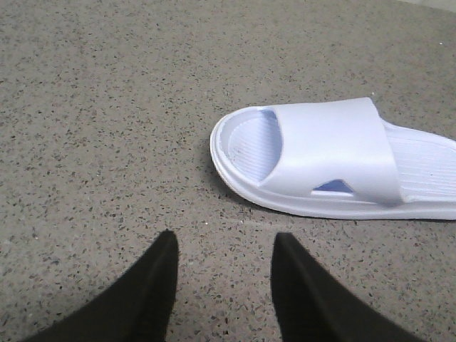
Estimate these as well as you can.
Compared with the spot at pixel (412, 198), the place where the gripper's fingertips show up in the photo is lower.
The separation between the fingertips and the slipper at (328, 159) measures 5.8 in.
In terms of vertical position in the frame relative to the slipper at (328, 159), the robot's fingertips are further down.
